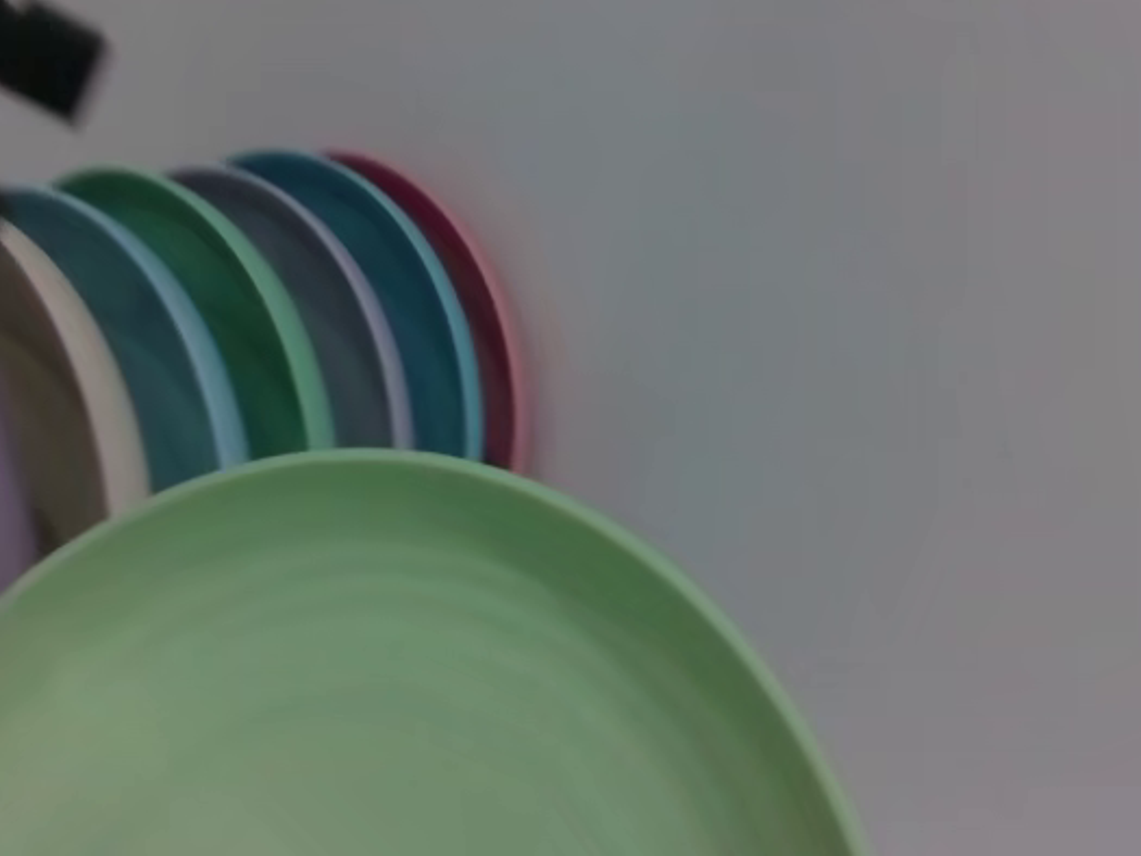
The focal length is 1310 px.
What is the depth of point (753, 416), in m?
0.461
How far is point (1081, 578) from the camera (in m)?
0.404
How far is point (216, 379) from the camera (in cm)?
40.0
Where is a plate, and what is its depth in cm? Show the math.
Position in the image: (405, 274)
Endpoints: (299, 154), (481, 435)
Apparent span = √((481 - 299)² + (435 - 154)²) = 335 px
Real span ≈ 13.3 cm
Depth = focal length × real span / apparent span = 1310 × 13.3 / 335 = 52.0 cm
